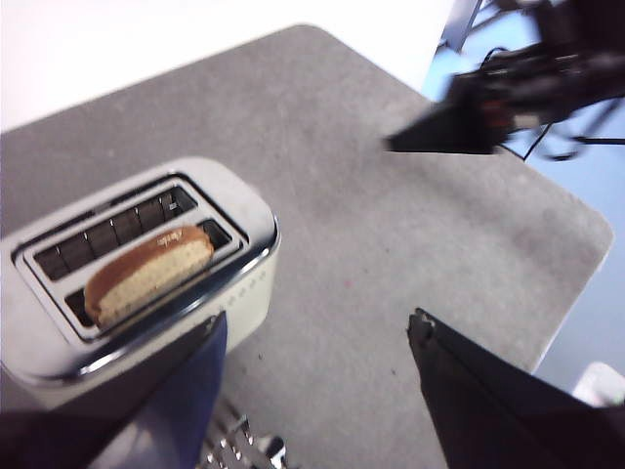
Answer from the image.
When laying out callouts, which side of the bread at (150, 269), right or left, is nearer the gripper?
right

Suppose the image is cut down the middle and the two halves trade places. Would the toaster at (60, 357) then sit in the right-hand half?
yes

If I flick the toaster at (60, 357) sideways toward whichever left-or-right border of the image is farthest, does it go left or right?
right

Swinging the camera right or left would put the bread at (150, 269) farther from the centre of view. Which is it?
right

